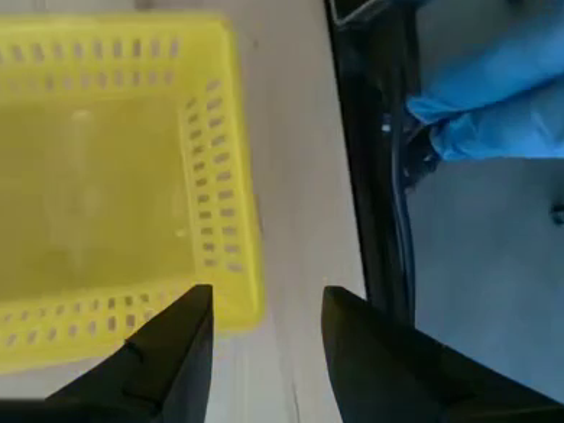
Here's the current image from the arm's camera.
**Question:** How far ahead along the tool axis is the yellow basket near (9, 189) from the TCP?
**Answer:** About 0.098 m.

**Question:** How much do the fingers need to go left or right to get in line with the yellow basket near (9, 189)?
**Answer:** 0.107 m to the left.

